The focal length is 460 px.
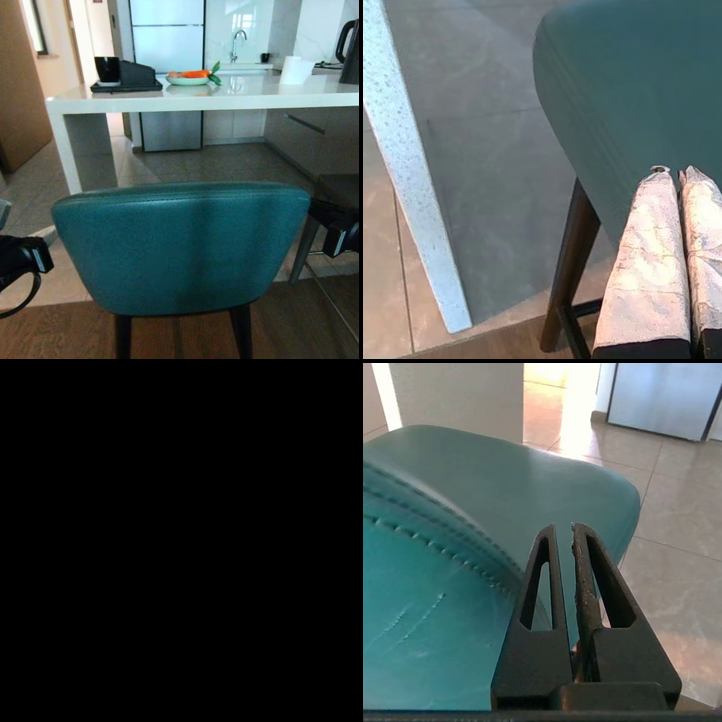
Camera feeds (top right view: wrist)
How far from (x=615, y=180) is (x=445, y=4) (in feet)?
5.18

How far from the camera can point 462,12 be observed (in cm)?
164.5

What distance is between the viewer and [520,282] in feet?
2.92

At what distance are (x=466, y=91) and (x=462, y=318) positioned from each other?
725 mm

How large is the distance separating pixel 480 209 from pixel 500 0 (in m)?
0.98

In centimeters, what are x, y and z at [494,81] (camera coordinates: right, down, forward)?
(-13.0, -27.9, 137.5)

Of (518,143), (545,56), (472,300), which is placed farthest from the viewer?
(518,143)

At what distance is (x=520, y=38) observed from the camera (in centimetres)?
154.1

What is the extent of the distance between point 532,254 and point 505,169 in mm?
259

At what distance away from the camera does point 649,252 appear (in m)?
0.09

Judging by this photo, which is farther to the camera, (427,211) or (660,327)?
(427,211)

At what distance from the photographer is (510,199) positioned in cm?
105.2

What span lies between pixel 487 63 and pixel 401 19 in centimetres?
36.1

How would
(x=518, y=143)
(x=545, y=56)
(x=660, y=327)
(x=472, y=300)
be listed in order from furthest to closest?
1. (x=518, y=143)
2. (x=472, y=300)
3. (x=545, y=56)
4. (x=660, y=327)

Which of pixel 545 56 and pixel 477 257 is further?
pixel 477 257

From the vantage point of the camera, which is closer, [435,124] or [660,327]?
[660,327]

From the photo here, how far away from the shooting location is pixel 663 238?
0.319 feet

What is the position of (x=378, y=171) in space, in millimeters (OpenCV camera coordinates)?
(-359, -15, 1116)

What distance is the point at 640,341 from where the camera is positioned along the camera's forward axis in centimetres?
7.4

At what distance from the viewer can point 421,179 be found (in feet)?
1.88

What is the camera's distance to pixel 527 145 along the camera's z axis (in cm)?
118.1

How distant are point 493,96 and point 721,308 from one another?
1.28 m

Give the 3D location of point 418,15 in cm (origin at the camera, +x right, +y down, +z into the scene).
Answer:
(-38.8, -52.8, 161.4)
